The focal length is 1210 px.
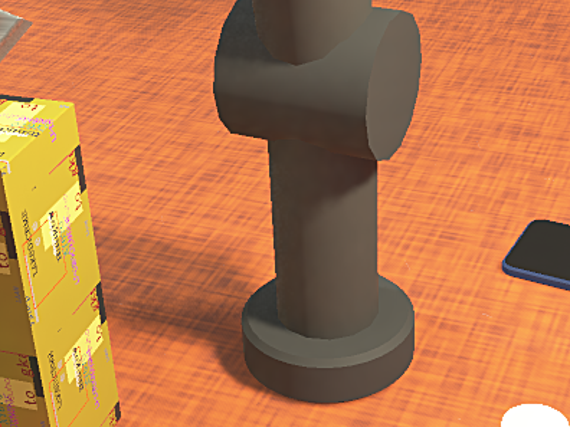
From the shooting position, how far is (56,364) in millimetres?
659

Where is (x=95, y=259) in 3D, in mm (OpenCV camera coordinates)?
(-106, 26, 687)

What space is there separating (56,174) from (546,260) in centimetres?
38.4

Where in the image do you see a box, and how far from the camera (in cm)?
(10, 294), 61.9 cm

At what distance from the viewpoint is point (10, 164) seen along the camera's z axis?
58.8 centimetres

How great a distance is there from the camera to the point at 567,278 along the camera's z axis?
840mm

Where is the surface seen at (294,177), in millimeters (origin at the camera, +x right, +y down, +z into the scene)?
(5, -21, 695)

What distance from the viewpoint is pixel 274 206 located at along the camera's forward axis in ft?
2.373

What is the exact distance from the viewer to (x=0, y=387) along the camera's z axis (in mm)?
658

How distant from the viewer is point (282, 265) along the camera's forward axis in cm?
73.7

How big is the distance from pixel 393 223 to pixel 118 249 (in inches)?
8.24

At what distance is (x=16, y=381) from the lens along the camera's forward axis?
2.137ft

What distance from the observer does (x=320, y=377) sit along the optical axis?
0.734 meters
